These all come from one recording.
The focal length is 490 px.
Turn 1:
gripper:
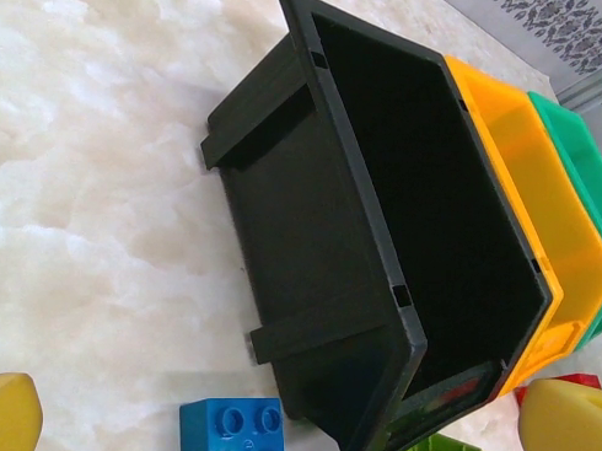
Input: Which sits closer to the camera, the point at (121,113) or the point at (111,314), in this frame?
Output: point at (111,314)
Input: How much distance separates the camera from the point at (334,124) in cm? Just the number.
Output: 16.7
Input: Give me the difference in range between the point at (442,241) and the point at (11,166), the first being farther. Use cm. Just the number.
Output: 9.3
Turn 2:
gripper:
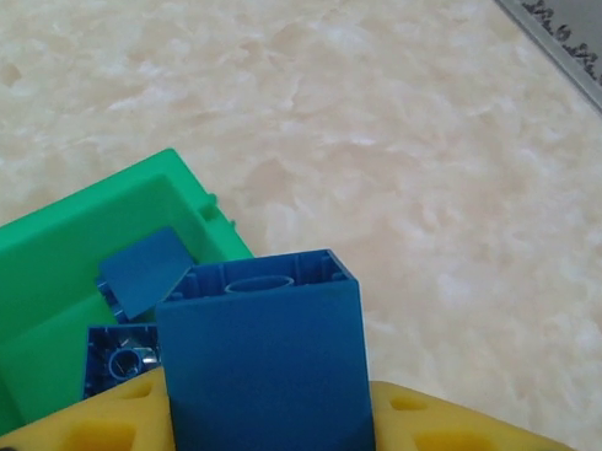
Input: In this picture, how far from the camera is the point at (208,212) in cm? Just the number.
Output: 18.9
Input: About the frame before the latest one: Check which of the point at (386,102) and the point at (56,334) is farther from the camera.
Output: point at (386,102)
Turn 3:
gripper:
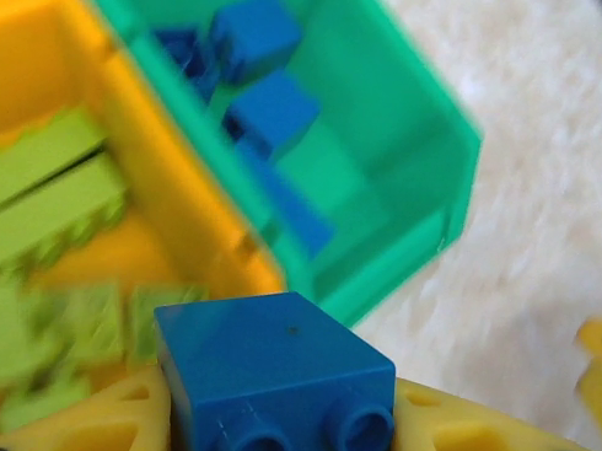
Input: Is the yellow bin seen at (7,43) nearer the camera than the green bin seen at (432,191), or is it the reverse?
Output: yellow bin
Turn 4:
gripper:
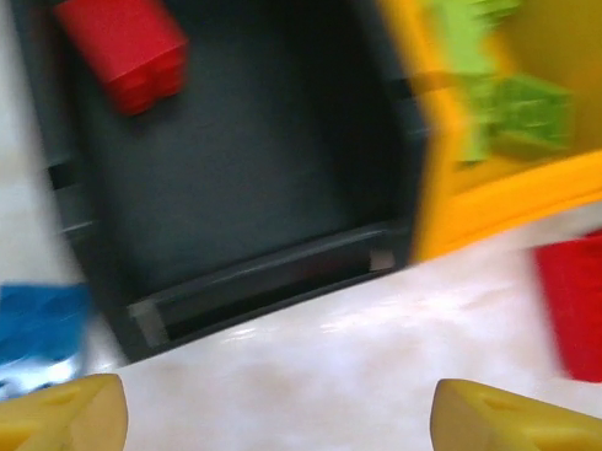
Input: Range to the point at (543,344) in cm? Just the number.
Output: 24.1
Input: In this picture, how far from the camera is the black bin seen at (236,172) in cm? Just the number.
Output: 21.9
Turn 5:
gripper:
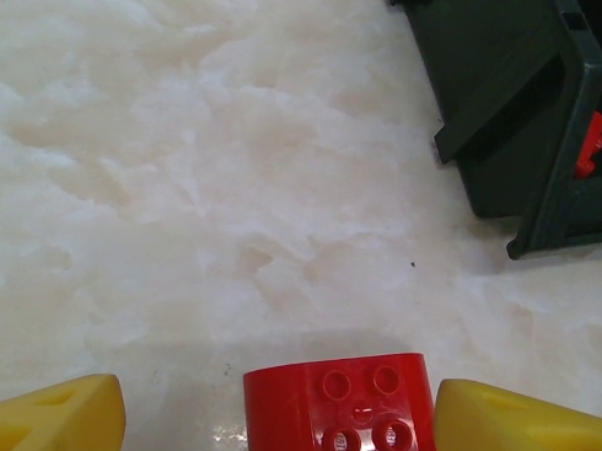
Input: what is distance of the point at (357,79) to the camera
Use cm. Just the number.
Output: 22.2
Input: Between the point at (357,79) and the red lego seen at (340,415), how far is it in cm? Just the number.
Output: 14.7
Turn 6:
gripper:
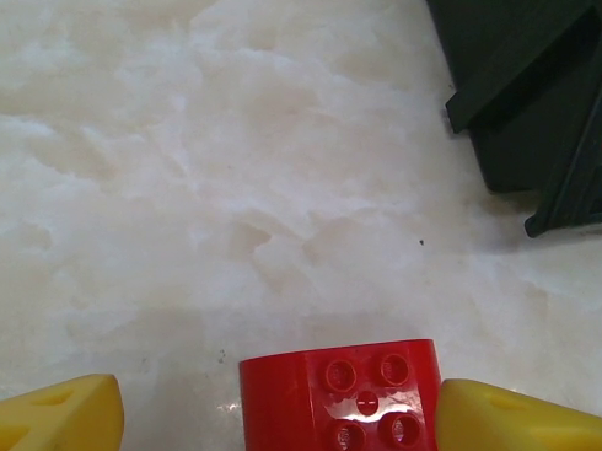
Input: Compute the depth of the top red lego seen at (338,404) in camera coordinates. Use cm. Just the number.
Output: 13.0
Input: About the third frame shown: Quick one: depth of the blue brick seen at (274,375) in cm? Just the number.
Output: 7.4
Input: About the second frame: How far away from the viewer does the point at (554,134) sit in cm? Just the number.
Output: 34.8
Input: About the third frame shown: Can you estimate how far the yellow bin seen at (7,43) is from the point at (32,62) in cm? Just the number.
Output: 1.7
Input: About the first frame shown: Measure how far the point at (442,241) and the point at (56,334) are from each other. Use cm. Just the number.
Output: 18.9
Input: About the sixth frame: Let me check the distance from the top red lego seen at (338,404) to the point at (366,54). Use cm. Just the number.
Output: 14.0
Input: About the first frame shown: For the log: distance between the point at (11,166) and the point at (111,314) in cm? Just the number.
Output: 6.3
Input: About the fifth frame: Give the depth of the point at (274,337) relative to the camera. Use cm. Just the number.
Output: 16.6
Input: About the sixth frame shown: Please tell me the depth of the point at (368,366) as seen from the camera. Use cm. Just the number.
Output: 13.6
